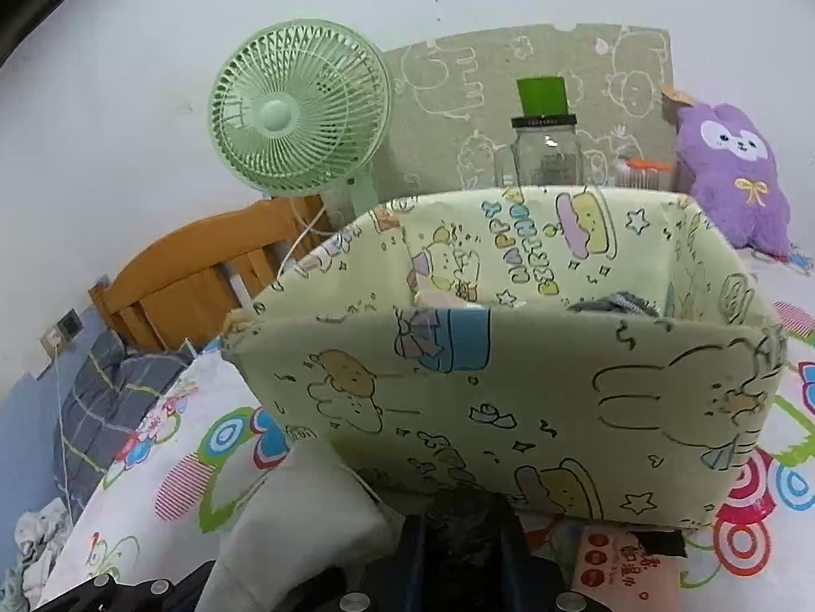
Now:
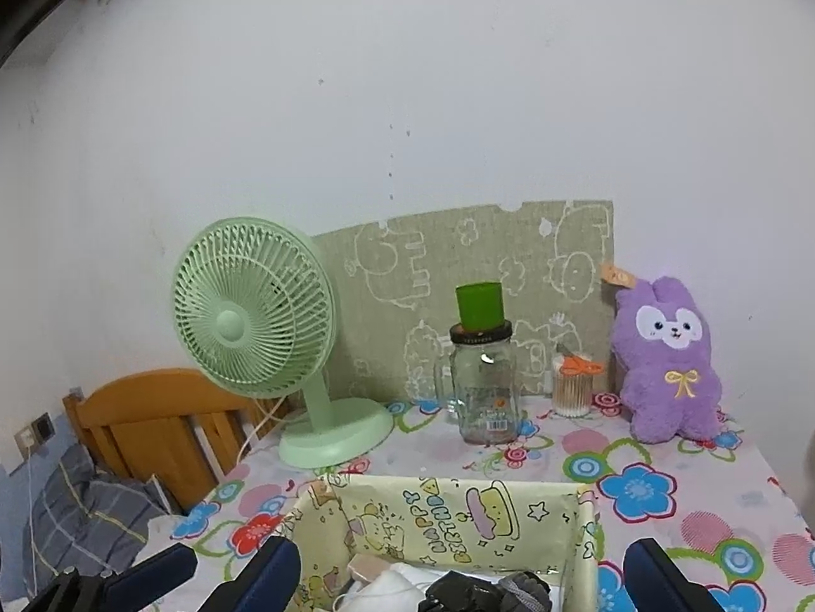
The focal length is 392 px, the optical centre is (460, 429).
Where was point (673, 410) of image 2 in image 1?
[746, 214]
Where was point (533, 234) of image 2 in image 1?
[589, 51]
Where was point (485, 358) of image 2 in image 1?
[549, 141]
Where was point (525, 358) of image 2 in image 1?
[586, 165]
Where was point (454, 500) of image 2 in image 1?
[542, 208]
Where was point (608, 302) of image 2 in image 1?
[669, 120]
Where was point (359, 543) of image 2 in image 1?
[423, 286]
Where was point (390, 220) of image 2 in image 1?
[438, 39]
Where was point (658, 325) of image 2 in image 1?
[723, 137]
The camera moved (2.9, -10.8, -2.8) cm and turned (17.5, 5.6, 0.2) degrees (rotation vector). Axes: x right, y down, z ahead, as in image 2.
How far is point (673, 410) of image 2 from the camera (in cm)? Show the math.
In image 1: (746, 214)
Lens distortion: too large to triangulate
Estimated depth ≈ 40.0 cm
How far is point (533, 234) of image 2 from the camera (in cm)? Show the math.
In image 1: (589, 51)
Lens distortion: too large to triangulate
Estimated depth ≈ 47.2 cm
